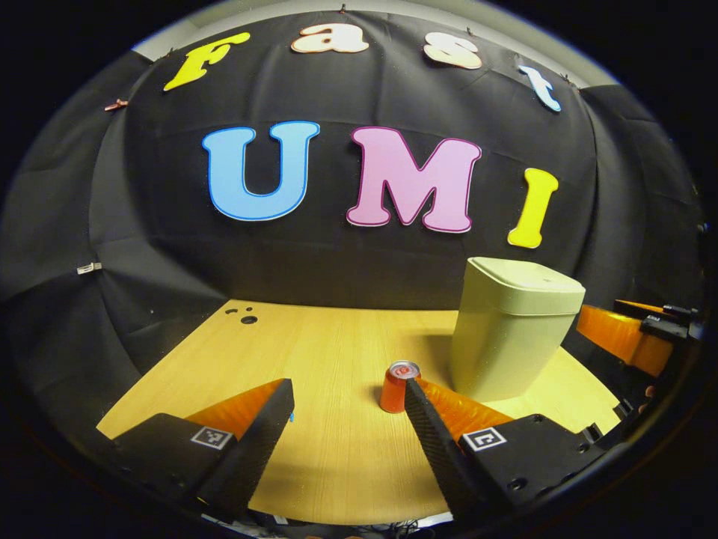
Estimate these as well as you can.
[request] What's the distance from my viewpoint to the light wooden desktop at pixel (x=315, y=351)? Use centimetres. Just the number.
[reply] 56
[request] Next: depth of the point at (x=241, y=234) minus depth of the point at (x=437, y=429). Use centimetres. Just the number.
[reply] 57
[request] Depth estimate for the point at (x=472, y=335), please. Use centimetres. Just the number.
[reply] 39
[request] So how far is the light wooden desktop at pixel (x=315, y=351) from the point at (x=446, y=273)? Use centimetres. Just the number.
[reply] 47
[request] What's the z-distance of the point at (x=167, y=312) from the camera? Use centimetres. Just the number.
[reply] 66
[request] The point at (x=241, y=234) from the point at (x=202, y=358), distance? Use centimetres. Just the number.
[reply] 42
